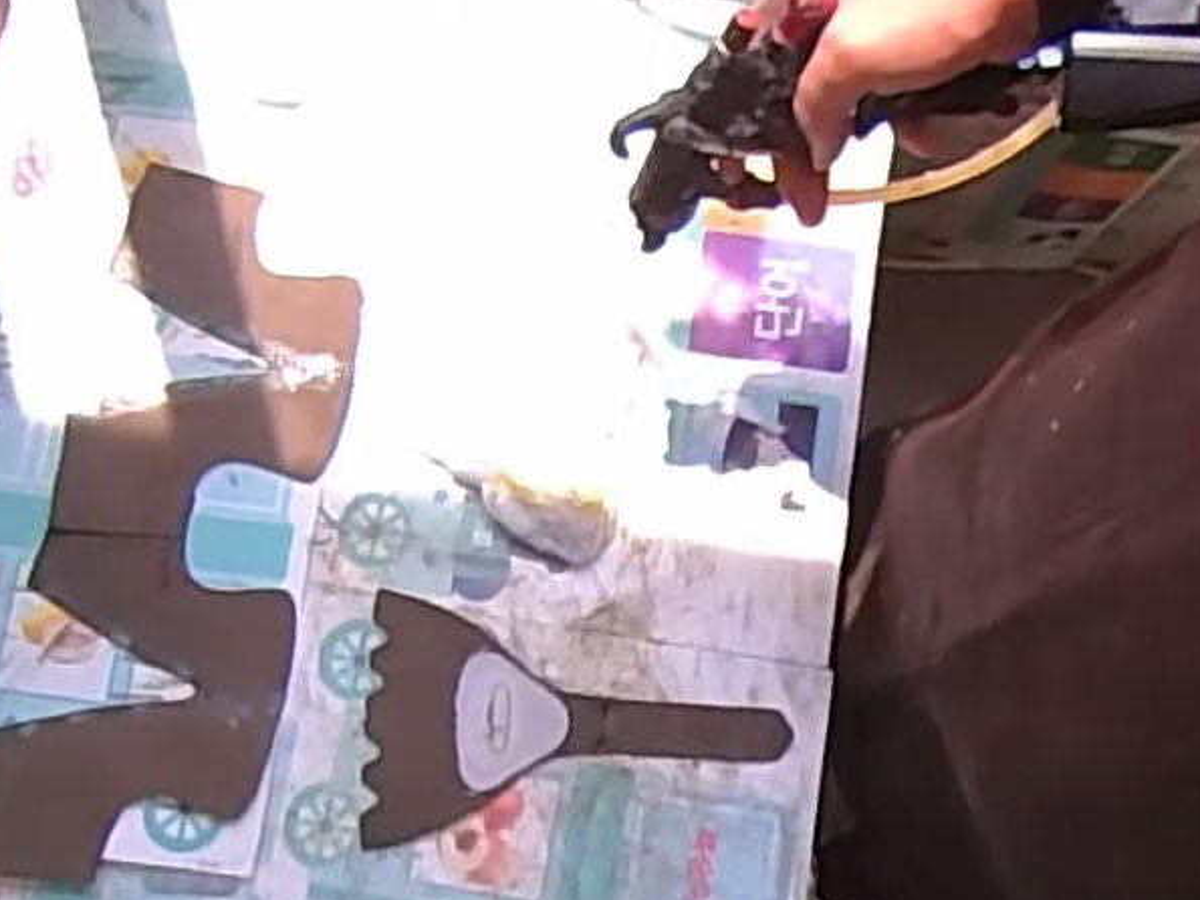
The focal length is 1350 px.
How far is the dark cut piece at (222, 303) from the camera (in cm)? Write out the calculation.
Opposite edges: (259, 194), (162, 538)
True span ≈ 19.2 cm
Span in the image = √((259 − 162)² + (538 − 194)²) = 357 px
Distance from the camera = focal length × true span ÷ span in the image = 1350 × 19.2 ÷ 357 = 72.6 cm
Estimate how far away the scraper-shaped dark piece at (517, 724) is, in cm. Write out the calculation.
Opposite edges: (365, 705), (791, 746)
True span ≈ 21.8 cm
Span in the image = √((791 − 365)² + (746 − 705)²) = 428 px
Distance from the camera = focal length × true span ÷ span in the image = 1350 × 21.8 ÷ 428 = 68.8 cm
